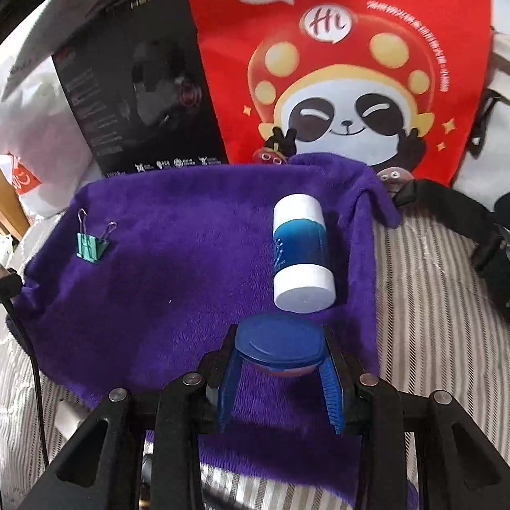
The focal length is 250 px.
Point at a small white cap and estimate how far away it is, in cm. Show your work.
Pixel: (303, 288)
Edges: (274, 288), (334, 288)
Apparent span = 334 − 274 = 60 px
Physical span ≈ 3.3 cm
Distance = focal length × physical span ÷ apparent span = 250 × 3.3 ÷ 60 = 13.8 cm
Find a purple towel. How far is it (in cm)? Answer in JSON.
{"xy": [186, 266], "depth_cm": 18.8}
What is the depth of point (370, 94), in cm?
14.6
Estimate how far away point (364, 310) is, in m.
0.124
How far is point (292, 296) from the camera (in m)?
0.137
